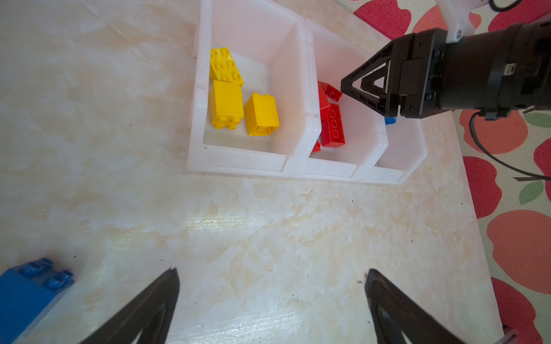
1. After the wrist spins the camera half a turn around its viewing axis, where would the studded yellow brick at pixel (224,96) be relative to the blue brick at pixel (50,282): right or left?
left
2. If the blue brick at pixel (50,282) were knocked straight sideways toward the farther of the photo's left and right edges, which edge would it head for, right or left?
right
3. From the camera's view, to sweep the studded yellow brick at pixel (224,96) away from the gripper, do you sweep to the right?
no
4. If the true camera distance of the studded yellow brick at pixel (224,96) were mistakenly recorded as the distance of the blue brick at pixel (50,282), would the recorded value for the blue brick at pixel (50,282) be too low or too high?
too high
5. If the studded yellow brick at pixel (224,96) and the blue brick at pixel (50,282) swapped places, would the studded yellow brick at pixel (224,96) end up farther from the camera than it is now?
no
